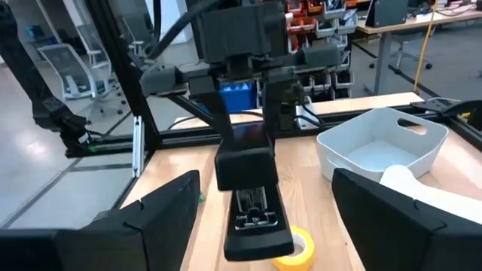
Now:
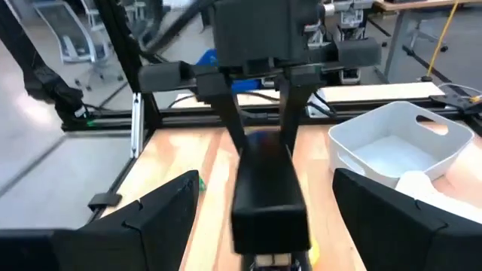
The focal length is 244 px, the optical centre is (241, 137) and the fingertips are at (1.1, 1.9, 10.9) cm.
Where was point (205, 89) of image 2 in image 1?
[196, 89]
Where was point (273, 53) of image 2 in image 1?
[248, 48]
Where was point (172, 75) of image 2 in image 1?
[169, 78]
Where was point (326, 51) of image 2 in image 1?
[296, 57]
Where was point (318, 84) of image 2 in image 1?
[291, 82]
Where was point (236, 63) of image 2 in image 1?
[219, 59]
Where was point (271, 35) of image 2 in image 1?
[247, 37]
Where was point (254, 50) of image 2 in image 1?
[233, 45]
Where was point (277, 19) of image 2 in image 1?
[250, 25]
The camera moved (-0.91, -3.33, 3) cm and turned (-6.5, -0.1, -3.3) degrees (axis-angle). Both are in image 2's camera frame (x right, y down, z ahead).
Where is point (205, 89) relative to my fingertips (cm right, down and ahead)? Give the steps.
Same point in image 1: (196, 89)
Lens distortion: small
Corrected for the turn = (196, 89) rotated by (6.5, 0.1, 3.3) degrees = (199, 57)
Disparity in y = 57 - 89 = -32 px
Pixels from centre = 57 - 137 = -80 px
Depth = (focal length * move down - pixels from centre * move ahead) / disparity = (244 * (-3.33) - (-80) * 3) / (-32) = (-812.52 - (-240)) / (-32) = -572.52 / (-32) = 17.9 cm
Right of the camera = (x - centre x) * depth / focal length = (205 - 241) * 17.9 / 244 = -2.6 cm
Down from the camera = (y - centre y) * depth / focal length = (89 - 137) * 17.9 / 244 = -3.5 cm
From the fingertips = (right, down, depth) - fingertips = (-2.6, -3.5, 17.9) - (1.1, 1.9, 10.9) = (-3.7, -5.4, 7.0) cm
Is that point where the fingertips would close? no
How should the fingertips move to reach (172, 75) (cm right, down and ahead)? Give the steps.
Same point in image 1: (169, 78)
Lens distortion: small
Corrected for the turn = (169, 78) rotated by (6.5, 0.1, 3.3) degrees = (171, 44)
Disparity in y = 44 - 75 = -31 px
Pixels from centre = 44 - 137 = -93 px
Depth = (focal length * move down - pixels from centre * move ahead) / disparity = (244 * (-3.33) - (-93) * 3) / (-31) = (-812.52 - (-279)) / (-31) = -533.52 / (-31) = 17.2 cm
Right of the camera = (x - centre x) * depth / focal length = (172 - 241) * 17.2 / 244 = -4.9 cm
Down from the camera = (y - centre y) * depth / focal length = (75 - 137) * 17.2 / 244 = -4.4 cm
From the fingertips = (right, down, depth) - fingertips = (-4.9, -4.4, 17.2) - (1.1, 1.9, 10.9) = (-6.0, -6.3, 6.3) cm
Is that point where the fingertips would close? no
